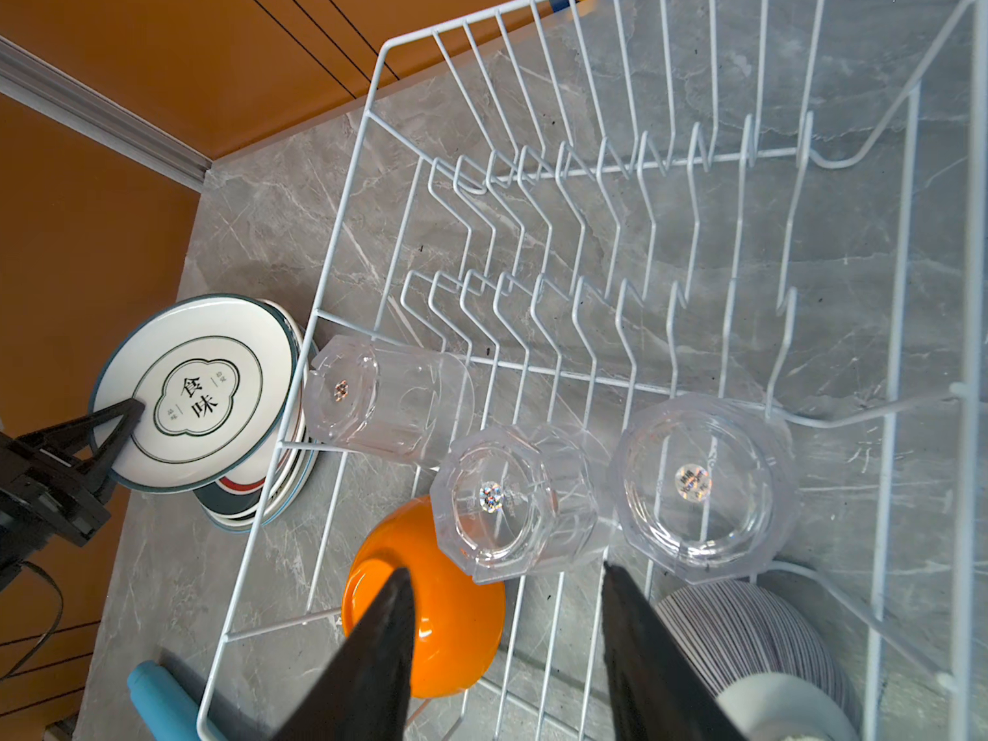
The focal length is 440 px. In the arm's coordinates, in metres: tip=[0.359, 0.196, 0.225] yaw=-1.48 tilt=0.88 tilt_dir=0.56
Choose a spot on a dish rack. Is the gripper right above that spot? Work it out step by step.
Dish rack: at (558, 309)
Going straight down, the gripper lands at: (618, 537)
Gap right in the image ~ -0.064 m
Gap up in the image ~ 0.141 m
Image right, in the arm's axes = (cos(yaw), sin(yaw)) = (cos(-1.48), sin(-1.48)) = (0.091, -0.996)
Image up, in the arm's axes = (-sin(yaw), cos(yaw)) = (0.996, 0.091)
Move = gap right * image right + gap up * image up = -0.064 * (0.091, -0.996) + 0.141 * (0.996, 0.091) = (0.135, 0.077) m
Target = tip + move = (0.359, 0.196) + (0.135, 0.077) = (0.494, 0.273) m
Length of the move = sqrt(0.135**2 + 0.077**2) = 0.155 m
Lined up (within 0.02 m)? 0.155 >= 0.02, so no
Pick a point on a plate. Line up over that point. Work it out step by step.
Plate: at (203, 363)
Going straight down, the gripper lands at: (618, 537)
Gap right in the image ~ -0.406 m
Gap up in the image ~ 0.125 m
Image right, in the arm's axes = (cos(yaw), sin(yaw)) = (cos(-1.48), sin(-1.48)) = (0.091, -0.996)
Image up, in the arm's axes = (-sin(yaw), cos(yaw)) = (0.996, 0.091)
Move = gap right * image right + gap up * image up = -0.406 * (0.091, -0.996) + 0.125 * (0.996, 0.091) = (0.088, 0.416) m
Target = tip + move = (0.359, 0.196) + (0.088, 0.416) = (0.447, 0.612) m
Length of the move = sqrt(0.088**2 + 0.416**2) = 0.425 m
Already lined up (within 0.02 m)? 0.425 >= 0.02, so no
